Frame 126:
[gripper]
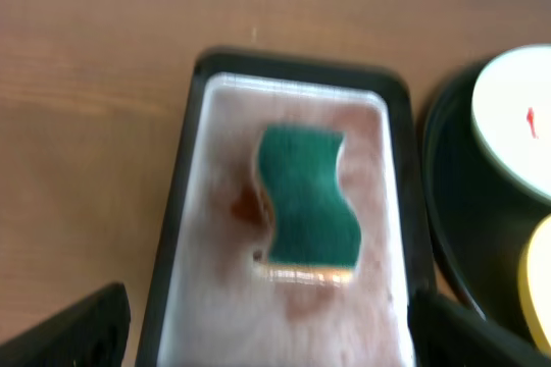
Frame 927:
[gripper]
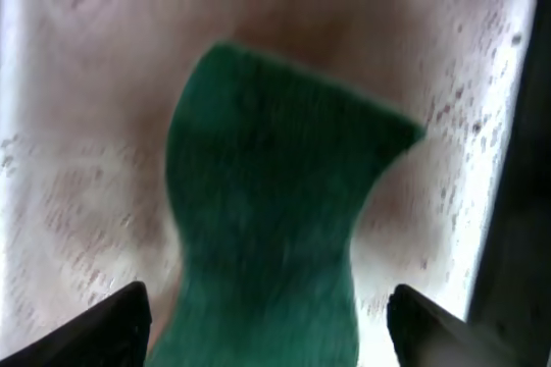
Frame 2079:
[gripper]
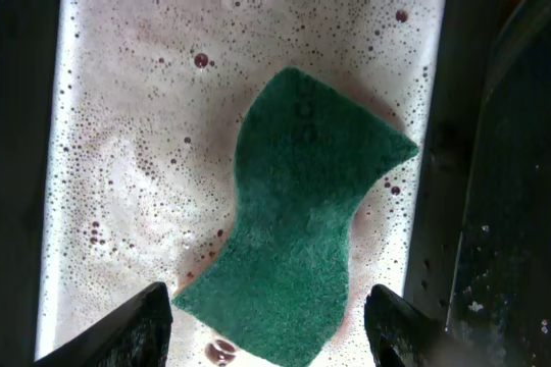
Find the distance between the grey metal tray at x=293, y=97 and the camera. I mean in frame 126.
315 millimetres.
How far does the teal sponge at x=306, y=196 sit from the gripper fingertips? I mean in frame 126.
157 millimetres.
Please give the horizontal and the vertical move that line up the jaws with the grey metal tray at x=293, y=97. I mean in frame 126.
23 millimetres to the right, then 8 millimetres up.
